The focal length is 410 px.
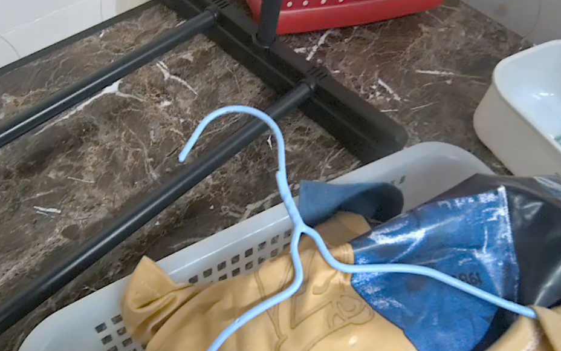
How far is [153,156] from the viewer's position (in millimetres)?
414

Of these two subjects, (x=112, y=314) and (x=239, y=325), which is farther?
(x=112, y=314)

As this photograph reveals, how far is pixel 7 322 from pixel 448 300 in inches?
11.60

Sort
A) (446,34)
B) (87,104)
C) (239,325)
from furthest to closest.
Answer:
1. (446,34)
2. (87,104)
3. (239,325)

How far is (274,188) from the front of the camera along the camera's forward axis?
1.368 ft

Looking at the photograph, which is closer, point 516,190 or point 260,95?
point 516,190

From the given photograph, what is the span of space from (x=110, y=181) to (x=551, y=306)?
35.2 cm

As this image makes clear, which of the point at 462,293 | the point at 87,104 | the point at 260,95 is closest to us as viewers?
the point at 462,293

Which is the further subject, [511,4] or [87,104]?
[511,4]

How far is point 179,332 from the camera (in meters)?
0.206

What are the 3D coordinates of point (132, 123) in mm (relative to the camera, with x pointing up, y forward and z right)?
(54, 434, -166)

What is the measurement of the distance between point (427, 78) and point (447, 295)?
38.9 centimetres

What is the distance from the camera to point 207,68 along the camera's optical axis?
19.72 inches

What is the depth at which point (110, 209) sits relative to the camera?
371mm

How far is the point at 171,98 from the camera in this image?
0.463m

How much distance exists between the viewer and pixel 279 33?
1.774 feet

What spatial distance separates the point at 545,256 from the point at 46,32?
557 millimetres

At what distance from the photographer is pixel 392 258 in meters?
0.213

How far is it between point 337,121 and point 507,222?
0.805ft

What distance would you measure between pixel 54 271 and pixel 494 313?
0.293 meters

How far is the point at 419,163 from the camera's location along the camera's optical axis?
0.330 meters

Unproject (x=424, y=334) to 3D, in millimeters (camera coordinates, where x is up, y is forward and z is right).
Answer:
(-70, 198, 65)

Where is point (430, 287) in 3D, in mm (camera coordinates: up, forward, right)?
(-53, 214, 73)
